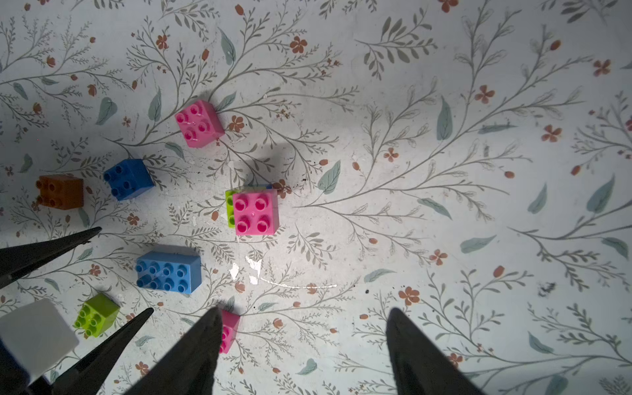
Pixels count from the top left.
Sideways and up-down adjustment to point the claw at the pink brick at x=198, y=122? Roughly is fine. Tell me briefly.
0.10 m left and 0.05 m up, then it's aligned.

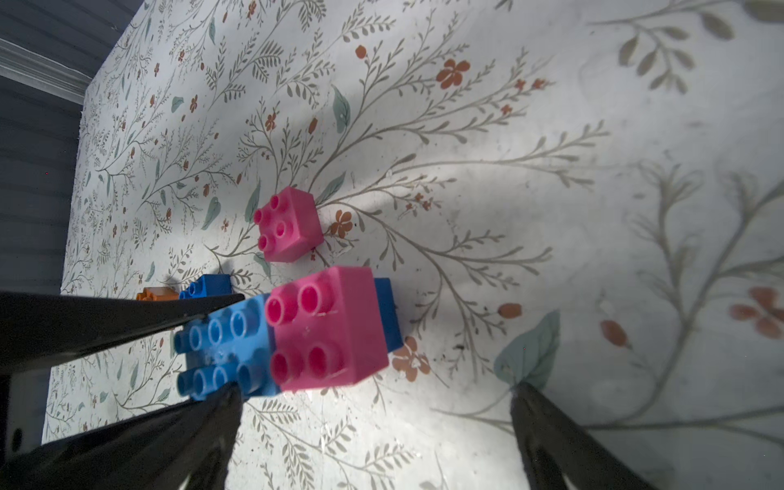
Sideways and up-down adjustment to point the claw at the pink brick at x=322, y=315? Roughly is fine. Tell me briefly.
0.02 m left and 0.03 m up, then it's aligned.

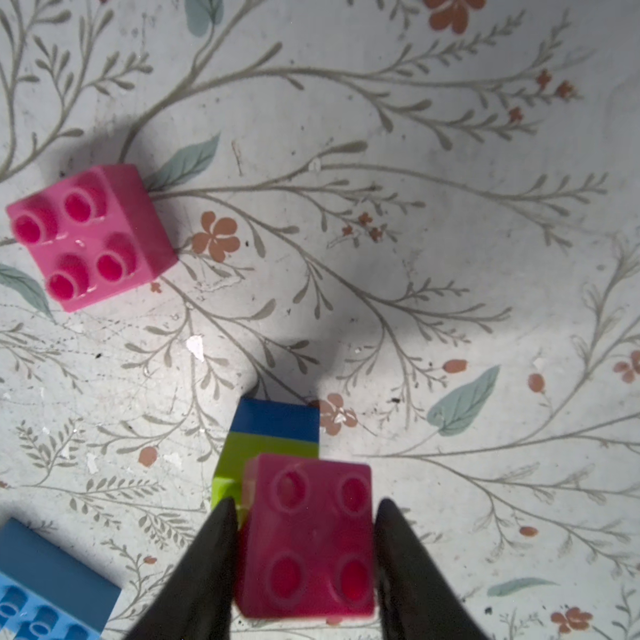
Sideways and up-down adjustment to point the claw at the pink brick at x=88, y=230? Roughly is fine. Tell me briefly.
0.06 m left and 0.06 m up, then it's aligned.

